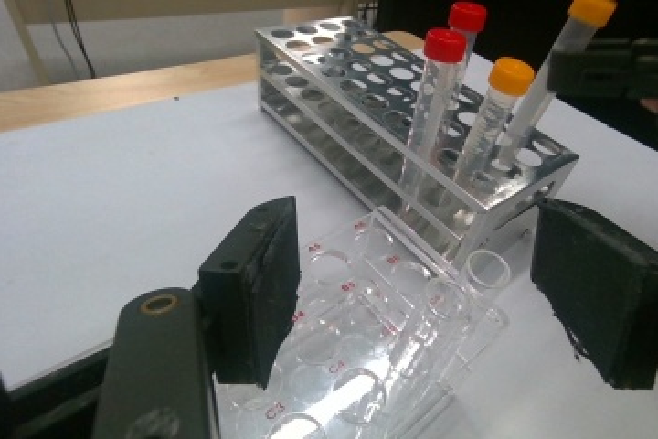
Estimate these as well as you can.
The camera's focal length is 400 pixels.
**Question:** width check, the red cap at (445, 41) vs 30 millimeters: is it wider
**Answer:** nope

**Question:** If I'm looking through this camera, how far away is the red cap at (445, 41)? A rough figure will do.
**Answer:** Somewhere near 8 inches.

